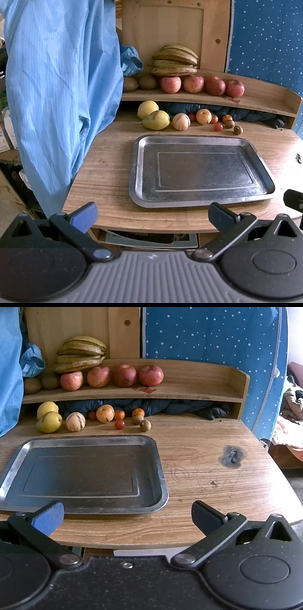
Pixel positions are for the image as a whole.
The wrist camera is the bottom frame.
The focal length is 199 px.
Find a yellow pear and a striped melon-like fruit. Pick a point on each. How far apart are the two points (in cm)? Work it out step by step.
Yellow pear: at (49, 422), depth ≈ 43.9 cm
Striped melon-like fruit: at (75, 422), depth ≈ 44.6 cm
Offset in the image plane ≈ 6.4 cm
Depth offset = 44.6 − 43.9 = 0.7 cm
Distance = √(offset in the image plane² + depth offset²) = √(6.4² + 0.7²) = 6.4 cm
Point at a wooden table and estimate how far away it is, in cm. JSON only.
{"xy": [204, 479], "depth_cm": 33.8}
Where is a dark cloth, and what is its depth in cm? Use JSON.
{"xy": [151, 404], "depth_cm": 50.5}
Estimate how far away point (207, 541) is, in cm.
6.6
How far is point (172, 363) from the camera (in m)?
0.523
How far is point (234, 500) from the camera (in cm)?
29.6
